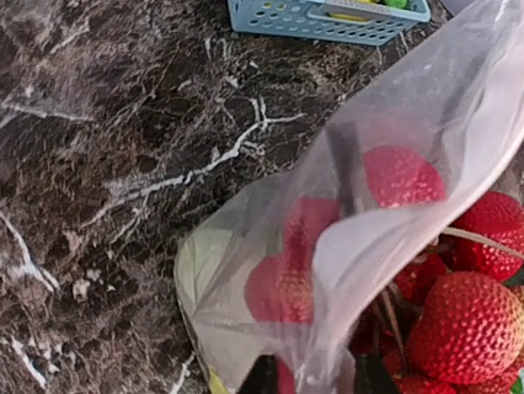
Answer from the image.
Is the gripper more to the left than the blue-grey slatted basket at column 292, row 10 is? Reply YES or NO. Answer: NO.
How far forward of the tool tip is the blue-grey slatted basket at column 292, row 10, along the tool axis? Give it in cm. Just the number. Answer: 33.7
